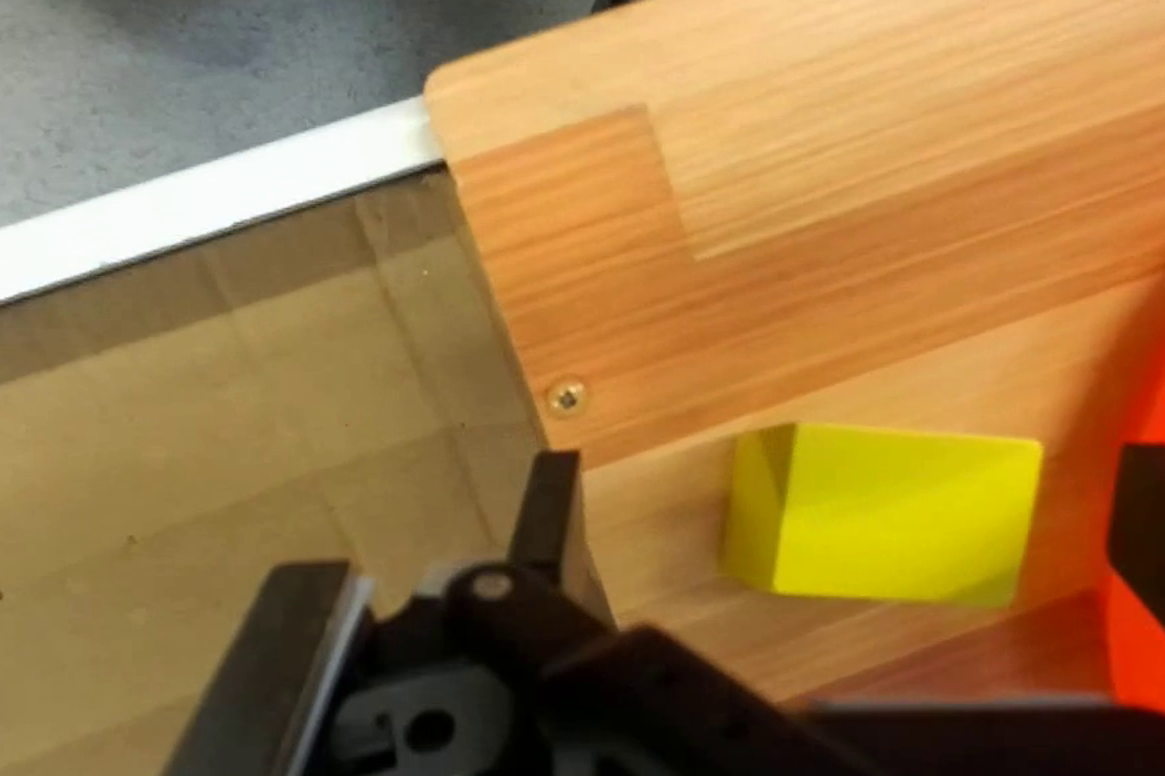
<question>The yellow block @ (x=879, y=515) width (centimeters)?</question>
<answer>3 centimeters</answer>
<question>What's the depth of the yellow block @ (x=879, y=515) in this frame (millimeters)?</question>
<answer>176 millimeters</answer>
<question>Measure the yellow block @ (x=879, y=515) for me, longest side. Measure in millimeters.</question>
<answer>55 millimeters</answer>
